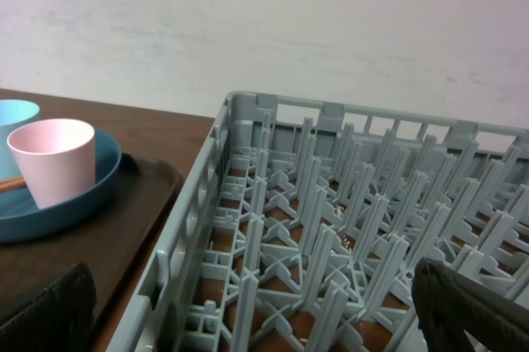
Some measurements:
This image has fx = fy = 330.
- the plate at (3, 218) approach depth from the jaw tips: 15.2cm
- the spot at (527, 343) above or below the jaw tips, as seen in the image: Below
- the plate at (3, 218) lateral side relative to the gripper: Left
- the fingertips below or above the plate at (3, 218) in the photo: Below
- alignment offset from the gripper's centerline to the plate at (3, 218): Left by 20.2cm / down by 7.5cm
